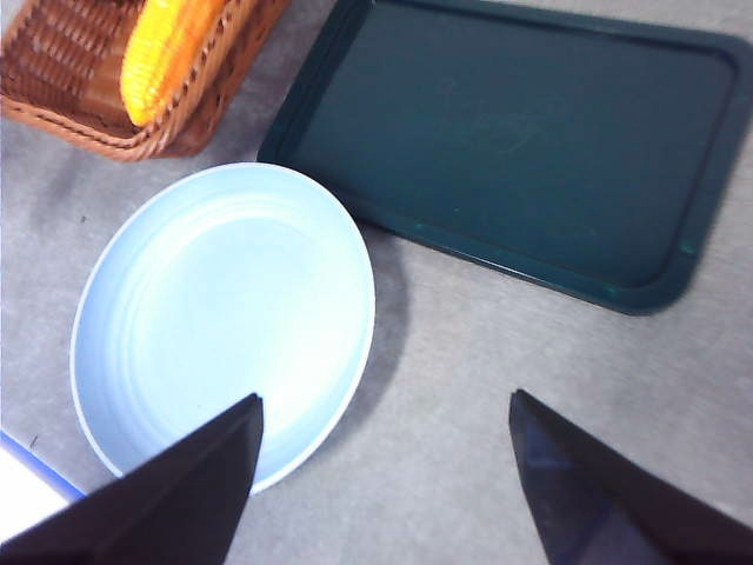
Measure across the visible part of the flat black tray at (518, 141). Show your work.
Actual size ≈ 27.1 cm
Opposite edges: (312, 50), (725, 191)
Apparent size = sqrt((725 - 312)^2 + (191 - 50)^2) = 436 px
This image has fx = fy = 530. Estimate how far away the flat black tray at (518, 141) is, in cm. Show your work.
Distance from the camera = focal length * actual size / apparent size = 530 * 27.1 / 436 = 32.9 cm
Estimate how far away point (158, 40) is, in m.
0.312
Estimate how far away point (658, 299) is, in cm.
25.4
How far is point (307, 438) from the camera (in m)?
0.272
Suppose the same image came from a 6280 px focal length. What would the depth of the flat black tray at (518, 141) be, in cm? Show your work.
Distance from the camera = focal length * actual size / apparent size = 6280 * 27.1 / 436 = 390.3 cm
